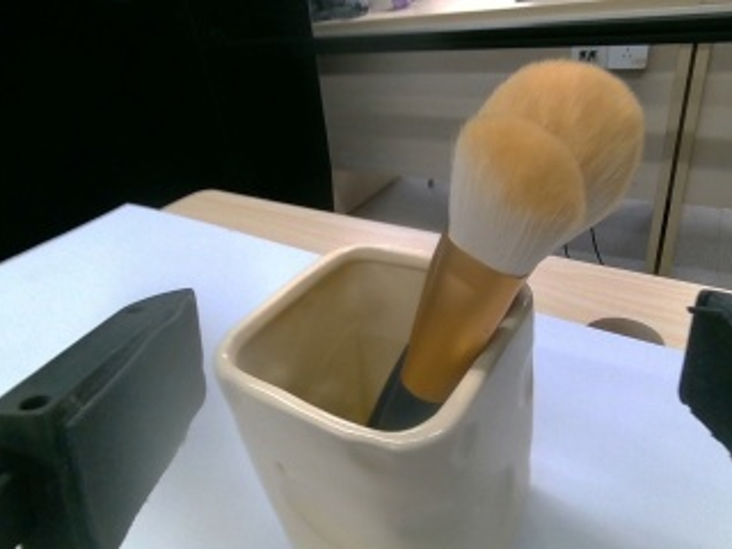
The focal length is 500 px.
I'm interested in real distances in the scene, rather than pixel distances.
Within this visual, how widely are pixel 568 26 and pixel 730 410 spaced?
962mm

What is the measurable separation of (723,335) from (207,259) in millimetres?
421

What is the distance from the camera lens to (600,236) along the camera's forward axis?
146.1 centimetres

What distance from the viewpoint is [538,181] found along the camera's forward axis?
115 millimetres

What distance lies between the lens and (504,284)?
12.7 cm

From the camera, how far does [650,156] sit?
1.209 meters

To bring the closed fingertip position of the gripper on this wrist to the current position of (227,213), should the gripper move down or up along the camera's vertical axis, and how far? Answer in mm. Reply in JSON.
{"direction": "up", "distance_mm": 77}

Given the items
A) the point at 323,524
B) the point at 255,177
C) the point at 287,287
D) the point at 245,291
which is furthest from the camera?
the point at 255,177

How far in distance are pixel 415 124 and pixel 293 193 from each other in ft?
1.432

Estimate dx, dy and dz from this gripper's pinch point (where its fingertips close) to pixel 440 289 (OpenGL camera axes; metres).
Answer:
(0.005, 0.002, -0.023)

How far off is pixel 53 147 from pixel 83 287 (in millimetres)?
946

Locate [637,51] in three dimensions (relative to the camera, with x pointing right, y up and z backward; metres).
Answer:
(0.621, 0.511, -1.095)

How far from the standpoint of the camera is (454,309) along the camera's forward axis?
0.433 feet

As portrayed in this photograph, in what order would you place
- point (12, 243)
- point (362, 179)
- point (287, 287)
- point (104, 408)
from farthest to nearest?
point (362, 179) → point (12, 243) → point (287, 287) → point (104, 408)

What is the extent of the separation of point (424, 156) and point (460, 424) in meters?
1.547

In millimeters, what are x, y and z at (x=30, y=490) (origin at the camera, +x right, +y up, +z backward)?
(-39, -25, -60)

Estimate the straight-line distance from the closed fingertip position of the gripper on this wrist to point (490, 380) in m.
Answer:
0.032

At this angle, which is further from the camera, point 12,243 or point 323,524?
point 12,243

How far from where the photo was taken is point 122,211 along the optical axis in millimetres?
584

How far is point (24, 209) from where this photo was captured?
117.6 cm

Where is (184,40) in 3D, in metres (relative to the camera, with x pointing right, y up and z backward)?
(-0.498, 0.646, -1.392)

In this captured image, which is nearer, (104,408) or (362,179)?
(104,408)

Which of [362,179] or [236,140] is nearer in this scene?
[236,140]

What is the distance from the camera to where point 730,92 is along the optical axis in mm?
1051

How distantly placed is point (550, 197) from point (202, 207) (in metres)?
0.561

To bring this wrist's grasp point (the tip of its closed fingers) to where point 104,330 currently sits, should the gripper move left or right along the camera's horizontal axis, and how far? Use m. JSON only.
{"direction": "left", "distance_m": 0.054}

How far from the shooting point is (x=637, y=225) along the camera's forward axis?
1382 millimetres
